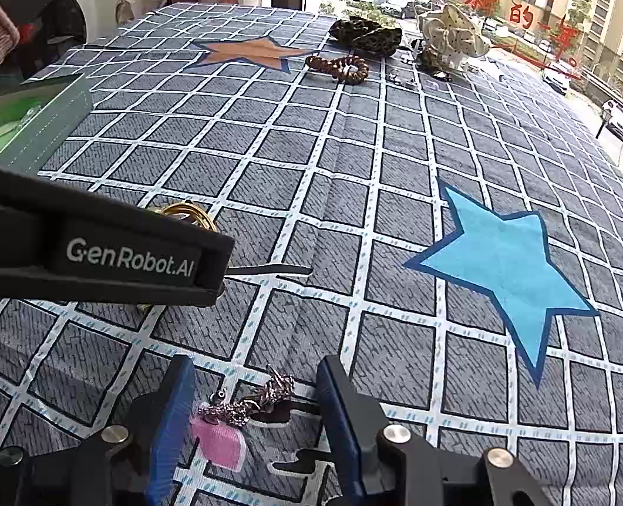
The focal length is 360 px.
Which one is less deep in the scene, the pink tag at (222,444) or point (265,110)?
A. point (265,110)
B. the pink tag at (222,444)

B.

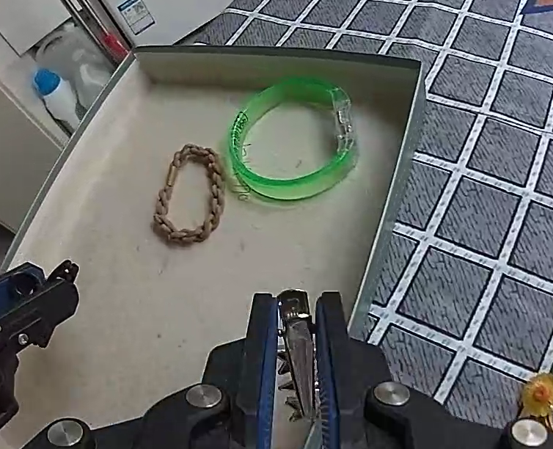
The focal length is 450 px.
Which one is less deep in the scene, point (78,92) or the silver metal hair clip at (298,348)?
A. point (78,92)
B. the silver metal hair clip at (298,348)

B.

